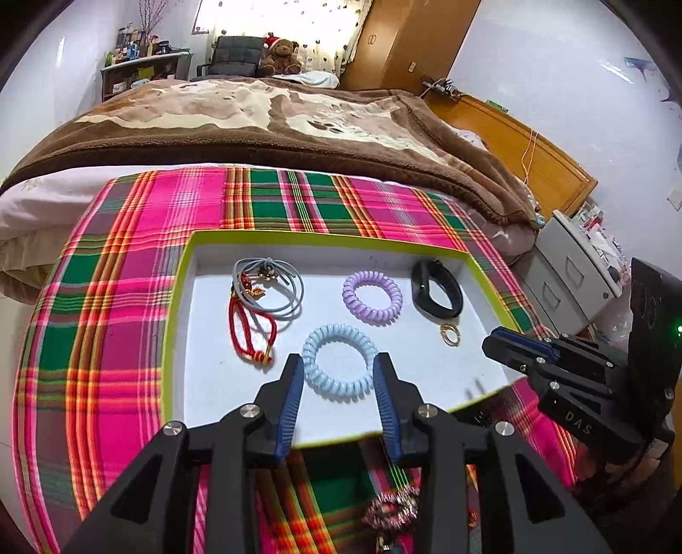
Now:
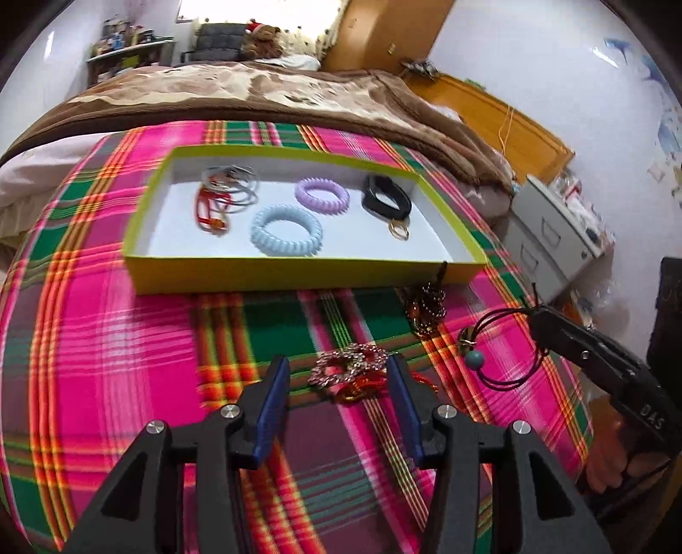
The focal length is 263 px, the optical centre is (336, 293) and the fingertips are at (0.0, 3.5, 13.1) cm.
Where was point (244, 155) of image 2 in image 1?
[281, 243]
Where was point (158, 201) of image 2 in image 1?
[185, 313]
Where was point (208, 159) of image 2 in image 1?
[237, 246]
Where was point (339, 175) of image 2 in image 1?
[388, 262]
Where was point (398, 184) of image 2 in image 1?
[448, 269]
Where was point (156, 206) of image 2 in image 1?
[184, 321]
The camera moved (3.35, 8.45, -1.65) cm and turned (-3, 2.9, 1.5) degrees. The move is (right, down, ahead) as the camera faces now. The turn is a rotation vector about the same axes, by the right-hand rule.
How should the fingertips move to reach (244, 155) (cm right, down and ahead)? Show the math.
In image 1: (281, 243)
Lens distortion: too large to triangulate
Estimated depth ≈ 21.8 cm
Right of the camera ≈ -9.0 cm
Down from the camera ≈ -13.4 cm
From the fingertips = (right, down, depth) − fingertips = (-9.0, -13.4, 21.8) − (0.0, 3.5, 13.1) = (-9.0, -16.9, 8.7) cm
Would closing now pinch that exact spot? no
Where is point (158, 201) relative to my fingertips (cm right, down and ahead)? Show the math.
In image 1: (185, 313)
Lens distortion: too large to triangulate
Estimated depth ≈ 16.5 cm
Right of the camera ≈ -14.3 cm
Down from the camera ≈ -7.3 cm
From the fingertips = (right, down, depth) − fingertips = (-14.3, -7.3, 16.5) − (0.0, 3.5, 13.1) = (-14.3, -10.8, 3.4) cm
Would closing now pinch that exact spot? no
